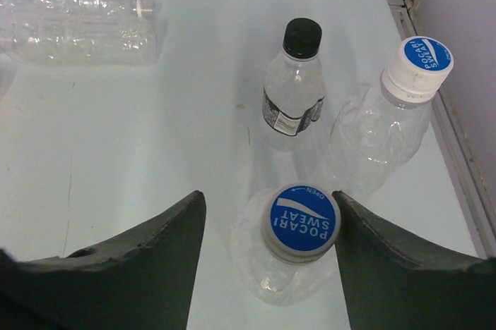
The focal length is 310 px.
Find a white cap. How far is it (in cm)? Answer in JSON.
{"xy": [416, 72], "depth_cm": 15.5}
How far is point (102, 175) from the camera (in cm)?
33.6
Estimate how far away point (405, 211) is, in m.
0.343
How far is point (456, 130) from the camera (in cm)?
44.8
